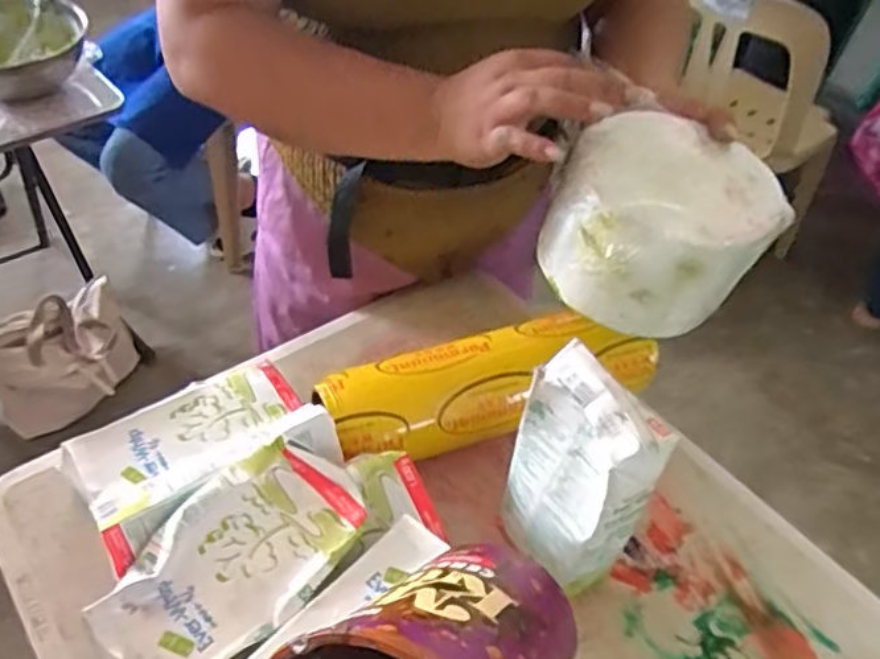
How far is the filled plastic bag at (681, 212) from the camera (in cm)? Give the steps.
Opposite edges: (574, 143), (774, 243)
Actual span ≈ 16.8 cm
Span in pixels = √((774 − 574)² + (243 − 143)²) = 224 px
Focal length ≈ 740 px
Depth = focal length × actual span / span in pixels = 740 × 16.8 / 224 = 55.5 cm
